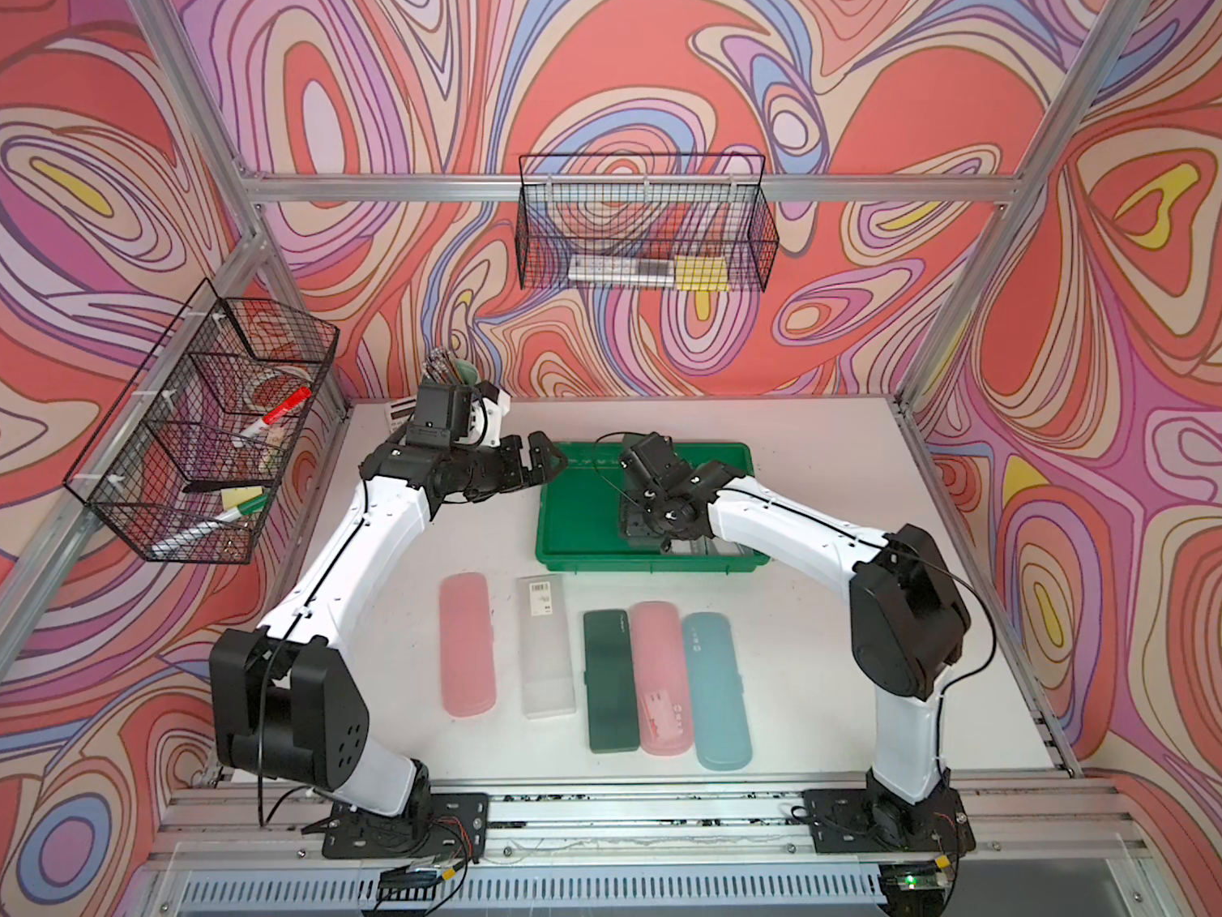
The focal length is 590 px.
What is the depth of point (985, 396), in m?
1.02
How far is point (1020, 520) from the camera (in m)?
0.94
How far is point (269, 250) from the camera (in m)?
0.97
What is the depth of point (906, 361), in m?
1.21
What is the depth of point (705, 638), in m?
0.90
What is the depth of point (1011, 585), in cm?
97.1
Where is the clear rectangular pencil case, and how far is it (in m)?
(544, 622), 0.914 m
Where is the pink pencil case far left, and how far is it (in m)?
(466, 641), 0.903 m
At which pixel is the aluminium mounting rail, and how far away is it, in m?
(1045, 819), 0.770 m
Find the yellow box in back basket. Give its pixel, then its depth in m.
(712, 273), 0.938 m
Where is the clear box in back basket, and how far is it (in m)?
(613, 271), 0.835 m
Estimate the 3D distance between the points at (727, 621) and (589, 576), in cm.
22.8
